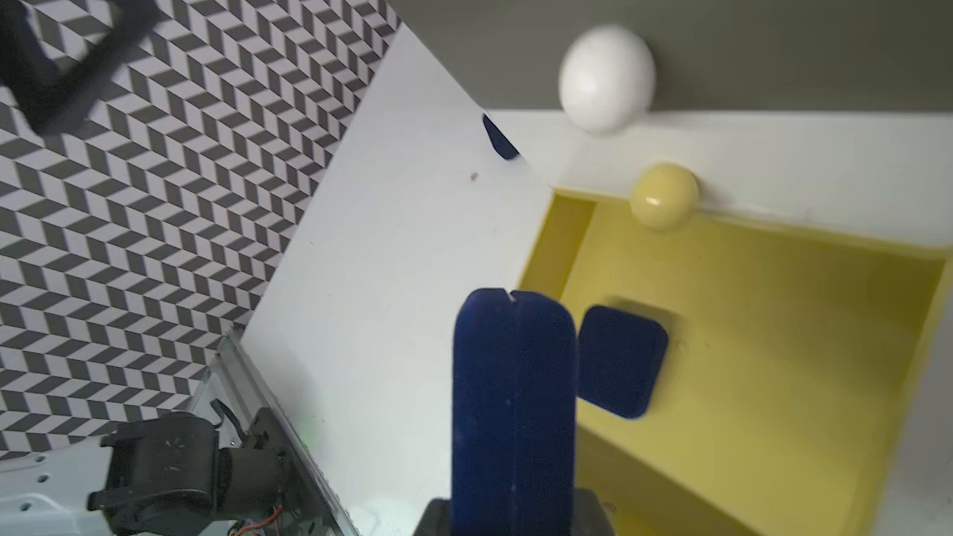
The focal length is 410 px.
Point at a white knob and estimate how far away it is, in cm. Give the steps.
Location: (608, 63)
Edge pixels: (575, 40), (636, 117)
Size in the image = sqrt((636 - 575)^2 + (117 - 40)^2) = 98 px
Actual size: about 2.9 cm
Depth = focal length * actual size / size in the image = 410 * 2.9 / 98 = 12.1 cm
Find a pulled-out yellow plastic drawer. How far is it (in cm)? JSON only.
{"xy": [739, 484], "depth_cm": 21.4}
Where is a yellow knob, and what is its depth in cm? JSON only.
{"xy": [665, 193], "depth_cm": 17.0}
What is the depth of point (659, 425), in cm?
24.4
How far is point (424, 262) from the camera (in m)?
0.419
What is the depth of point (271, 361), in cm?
52.9
